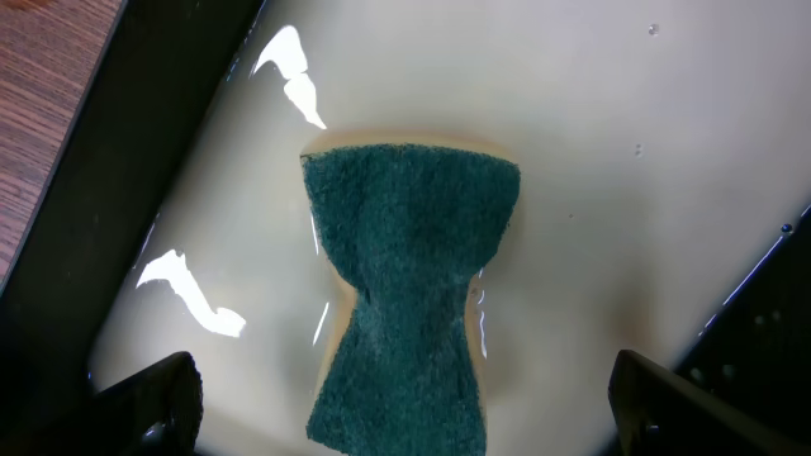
Compute the distance between the fingertips and the green sponge located at column 412, row 202.

~1.7 inches

